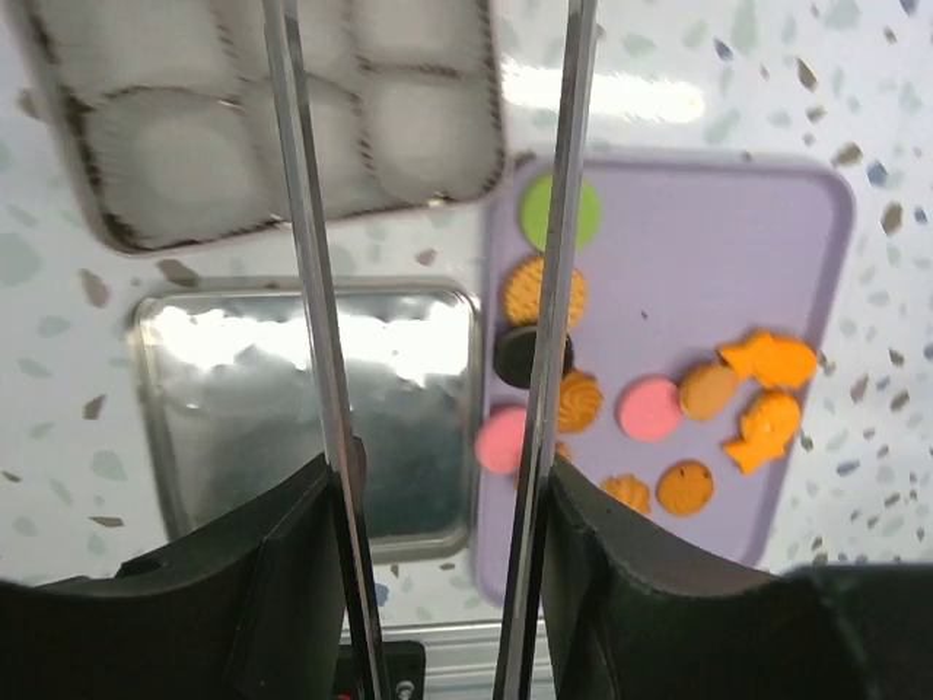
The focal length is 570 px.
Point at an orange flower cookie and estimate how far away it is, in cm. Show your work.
Position in the image: (580, 397)
Endpoints: (579, 430), (582, 372)
Size in the image = sqrt((582 - 579)**2 + (430 - 372)**2) = 58 px
Real size ~ 3.6 cm
Distance = focal length * real size / size in the image = 570 * 3.6 / 58 = 35.4 cm
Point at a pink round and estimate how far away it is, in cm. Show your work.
Position in the image: (649, 414)
Endpoints: (649, 376), (649, 441)
Size in the image = 441 - 376 = 65 px
Real size ~ 4.4 cm
Distance = focal length * real size / size in the image = 570 * 4.4 / 65 = 38.6 cm
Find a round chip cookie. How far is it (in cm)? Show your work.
Position in the image: (685, 487)
Endpoints: (665, 509), (706, 468)
Size in the image = sqrt((706 - 665)**2 + (509 - 468)**2) = 58 px
Real size ~ 4.0 cm
Distance = focal length * real size / size in the image = 570 * 4.0 / 58 = 39.3 cm
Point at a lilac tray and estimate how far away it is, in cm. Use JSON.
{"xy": [710, 251], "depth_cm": 33.8}
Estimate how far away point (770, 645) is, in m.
0.037
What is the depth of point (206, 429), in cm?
32.8
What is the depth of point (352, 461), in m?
0.125
